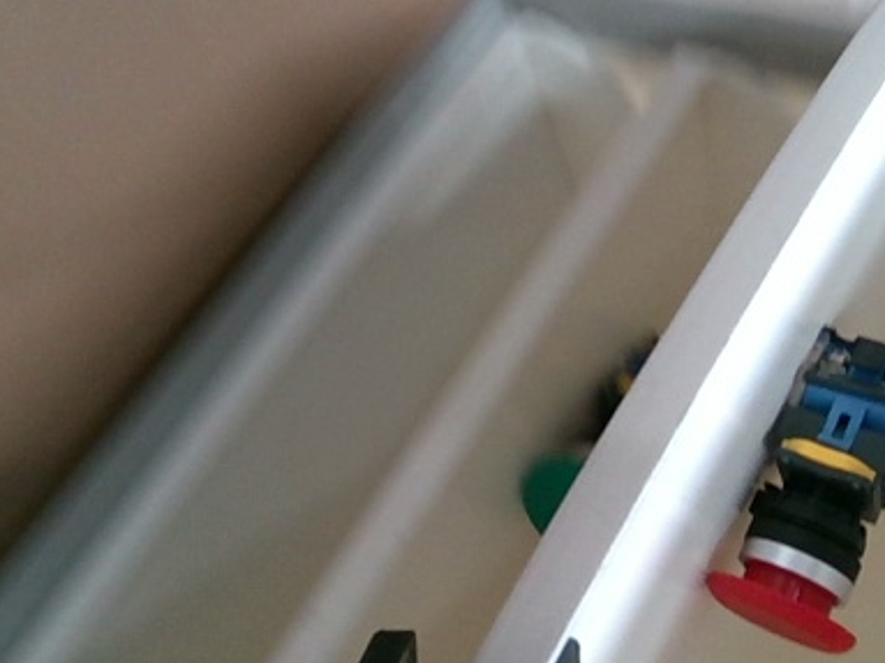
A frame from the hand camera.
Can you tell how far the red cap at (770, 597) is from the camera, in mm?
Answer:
The depth is 177 millimetres.
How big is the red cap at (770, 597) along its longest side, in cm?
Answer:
3.1 centimetres.
